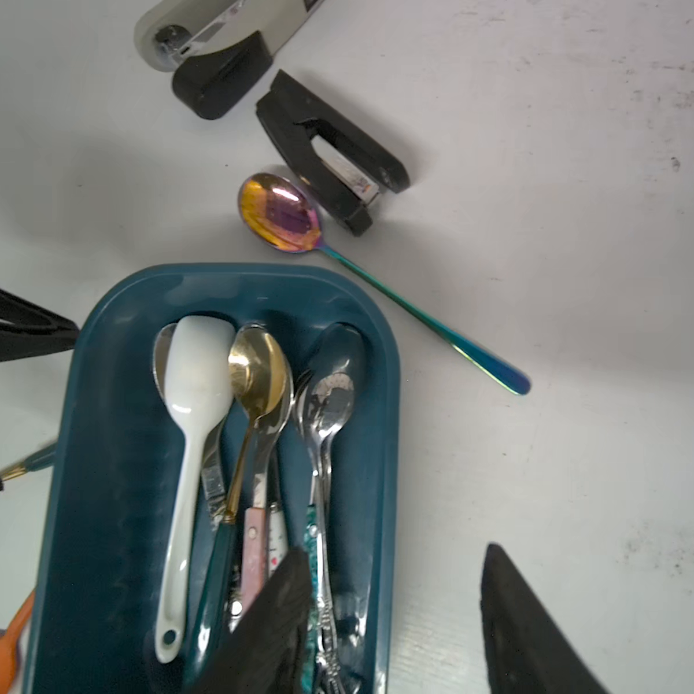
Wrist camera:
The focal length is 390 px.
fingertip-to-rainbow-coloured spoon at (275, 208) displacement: left: 68mm; up: 52mm; forward: 184mm
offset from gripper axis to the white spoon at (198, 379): left: 109mm; down: 29mm
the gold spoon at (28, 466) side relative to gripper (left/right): left
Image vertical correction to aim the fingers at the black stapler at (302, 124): up
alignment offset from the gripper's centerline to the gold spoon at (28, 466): left: 235mm; down: 92mm
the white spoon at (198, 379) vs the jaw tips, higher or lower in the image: higher
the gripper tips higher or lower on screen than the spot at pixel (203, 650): higher
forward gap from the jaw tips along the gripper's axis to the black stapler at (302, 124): 205mm
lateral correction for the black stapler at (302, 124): left: 52mm
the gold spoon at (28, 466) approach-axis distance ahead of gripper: 130mm
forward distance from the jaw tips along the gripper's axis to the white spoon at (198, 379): 129mm
